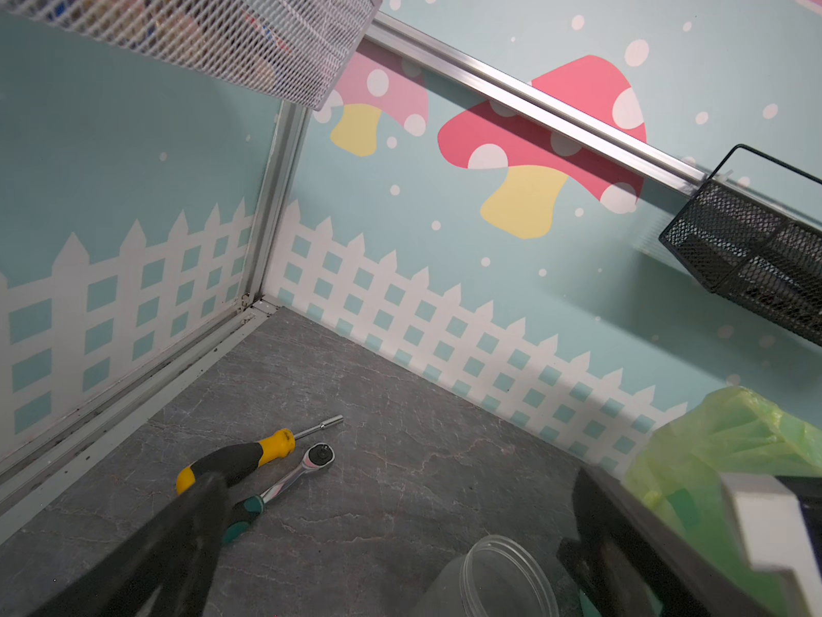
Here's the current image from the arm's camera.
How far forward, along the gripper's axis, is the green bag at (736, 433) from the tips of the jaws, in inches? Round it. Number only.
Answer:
5
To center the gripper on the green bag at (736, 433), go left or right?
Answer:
right
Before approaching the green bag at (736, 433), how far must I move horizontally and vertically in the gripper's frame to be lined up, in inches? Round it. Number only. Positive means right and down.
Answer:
[10, 5]
